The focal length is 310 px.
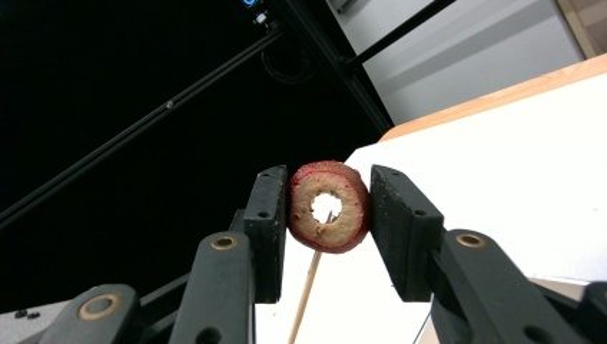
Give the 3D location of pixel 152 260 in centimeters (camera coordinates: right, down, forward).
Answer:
(-53.3, 31.1, 110.2)

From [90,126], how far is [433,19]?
1.46 m

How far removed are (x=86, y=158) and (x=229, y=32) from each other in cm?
76.9

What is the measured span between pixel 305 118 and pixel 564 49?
3.464 feet

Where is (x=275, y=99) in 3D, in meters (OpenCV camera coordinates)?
(-0.121, -0.335, 1.424)

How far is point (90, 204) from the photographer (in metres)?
1.02

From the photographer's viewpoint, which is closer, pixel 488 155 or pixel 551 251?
pixel 551 251

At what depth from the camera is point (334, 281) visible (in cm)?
29.8

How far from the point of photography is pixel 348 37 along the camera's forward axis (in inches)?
65.62

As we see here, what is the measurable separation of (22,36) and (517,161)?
1.37m

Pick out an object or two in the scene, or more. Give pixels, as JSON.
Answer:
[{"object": "cored red ring", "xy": [329, 207]}]

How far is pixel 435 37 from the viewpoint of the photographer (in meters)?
1.43

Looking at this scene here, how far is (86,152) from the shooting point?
1.03 metres

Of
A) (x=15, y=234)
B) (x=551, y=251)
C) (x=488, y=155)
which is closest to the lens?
(x=551, y=251)

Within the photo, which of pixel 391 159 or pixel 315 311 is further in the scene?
pixel 391 159

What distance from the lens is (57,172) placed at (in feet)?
3.23

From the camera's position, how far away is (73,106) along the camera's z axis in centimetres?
102.9

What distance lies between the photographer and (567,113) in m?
0.27
